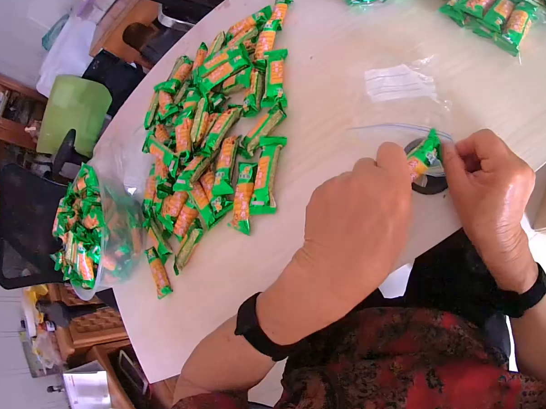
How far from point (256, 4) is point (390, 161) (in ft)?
1.435

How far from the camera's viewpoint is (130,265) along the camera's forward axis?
0.428 metres

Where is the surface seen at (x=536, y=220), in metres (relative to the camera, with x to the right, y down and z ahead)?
(0.868, 0.059, 0.618)

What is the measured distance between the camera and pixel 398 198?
0.167 metres

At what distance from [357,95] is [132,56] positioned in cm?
120.5

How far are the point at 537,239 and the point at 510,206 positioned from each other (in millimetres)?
818

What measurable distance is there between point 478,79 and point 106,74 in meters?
1.786

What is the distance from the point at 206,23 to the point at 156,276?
1.602 feet

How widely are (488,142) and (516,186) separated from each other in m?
0.043

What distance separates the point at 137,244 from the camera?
424 millimetres

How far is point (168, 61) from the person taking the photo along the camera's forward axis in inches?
20.34

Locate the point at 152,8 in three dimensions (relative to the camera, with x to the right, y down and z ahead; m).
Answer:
(-0.498, -0.700, 0.769)

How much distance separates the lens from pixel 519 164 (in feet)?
0.497

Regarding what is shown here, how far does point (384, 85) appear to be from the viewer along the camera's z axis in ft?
0.819

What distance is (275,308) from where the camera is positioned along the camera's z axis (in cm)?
19.7

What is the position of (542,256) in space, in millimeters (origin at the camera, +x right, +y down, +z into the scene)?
(888, 188, 592)

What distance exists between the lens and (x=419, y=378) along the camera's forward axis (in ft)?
0.642

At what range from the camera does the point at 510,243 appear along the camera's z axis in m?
0.173
